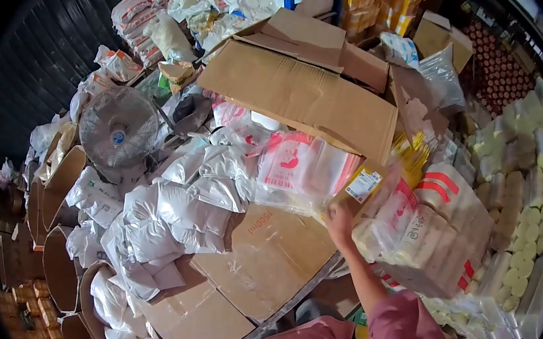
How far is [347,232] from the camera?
495 mm

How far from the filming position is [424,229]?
0.639m

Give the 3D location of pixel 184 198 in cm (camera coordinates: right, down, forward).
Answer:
(-34.1, 11.1, 74.4)

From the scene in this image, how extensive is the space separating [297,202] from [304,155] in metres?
0.176

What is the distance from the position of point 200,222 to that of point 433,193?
101.2 centimetres

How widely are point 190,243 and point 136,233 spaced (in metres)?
0.267

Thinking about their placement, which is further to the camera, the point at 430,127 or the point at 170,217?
the point at 430,127

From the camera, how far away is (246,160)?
2.557ft

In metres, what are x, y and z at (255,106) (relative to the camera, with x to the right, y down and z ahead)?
(-0.042, -0.167, 0.523)

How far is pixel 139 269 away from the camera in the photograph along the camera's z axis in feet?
2.206

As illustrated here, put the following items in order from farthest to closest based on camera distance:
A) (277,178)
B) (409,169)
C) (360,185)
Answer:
1. (409,169)
2. (277,178)
3. (360,185)

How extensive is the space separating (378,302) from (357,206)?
1.115ft

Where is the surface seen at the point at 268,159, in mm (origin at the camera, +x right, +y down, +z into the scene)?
(-12, -38, 770)

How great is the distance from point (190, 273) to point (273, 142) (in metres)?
0.680

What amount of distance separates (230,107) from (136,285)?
37.67 inches

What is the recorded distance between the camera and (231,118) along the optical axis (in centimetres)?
96.2

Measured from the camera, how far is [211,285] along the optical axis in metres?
0.748

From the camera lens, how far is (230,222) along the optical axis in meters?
0.833

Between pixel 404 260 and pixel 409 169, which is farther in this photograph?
pixel 409 169

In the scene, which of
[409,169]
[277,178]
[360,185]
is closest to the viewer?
[360,185]

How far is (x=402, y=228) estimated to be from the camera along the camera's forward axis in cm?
70.0

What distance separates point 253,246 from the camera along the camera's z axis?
0.800 m

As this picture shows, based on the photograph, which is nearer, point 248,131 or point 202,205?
point 202,205
